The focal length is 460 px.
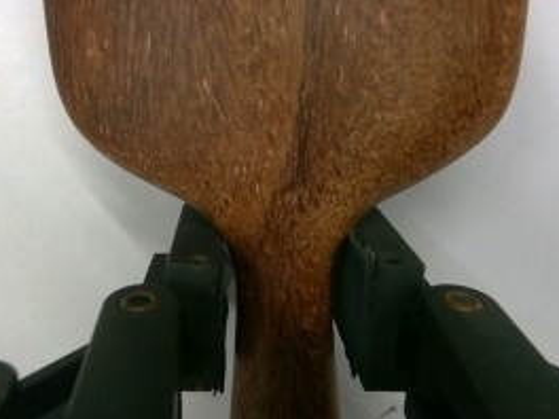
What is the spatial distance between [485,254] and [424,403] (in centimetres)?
5.6

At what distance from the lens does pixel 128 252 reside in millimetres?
110

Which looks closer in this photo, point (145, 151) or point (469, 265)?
point (145, 151)

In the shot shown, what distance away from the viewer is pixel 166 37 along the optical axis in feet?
0.208

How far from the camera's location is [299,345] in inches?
2.97

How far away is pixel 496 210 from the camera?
0.368 ft

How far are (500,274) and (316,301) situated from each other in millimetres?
60

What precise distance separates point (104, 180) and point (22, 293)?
35mm

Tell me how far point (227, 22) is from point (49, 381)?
0.054 meters

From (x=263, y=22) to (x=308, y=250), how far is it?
0.034 meters

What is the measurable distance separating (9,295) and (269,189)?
3.21 inches

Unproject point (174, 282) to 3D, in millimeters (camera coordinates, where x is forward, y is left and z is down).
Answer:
(66, 15, 11)

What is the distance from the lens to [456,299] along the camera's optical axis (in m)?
0.068

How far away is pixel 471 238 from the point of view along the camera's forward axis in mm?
112

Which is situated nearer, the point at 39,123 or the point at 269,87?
the point at 269,87

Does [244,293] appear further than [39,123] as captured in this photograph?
No

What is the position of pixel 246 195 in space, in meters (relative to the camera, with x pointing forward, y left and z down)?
(0.070, 0.005, -0.002)

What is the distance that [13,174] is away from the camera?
10.9 centimetres

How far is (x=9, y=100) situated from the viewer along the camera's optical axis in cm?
10.8

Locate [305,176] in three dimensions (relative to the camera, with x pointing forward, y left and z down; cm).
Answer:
(6.9, -0.4, -0.5)

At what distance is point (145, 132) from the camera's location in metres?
0.066
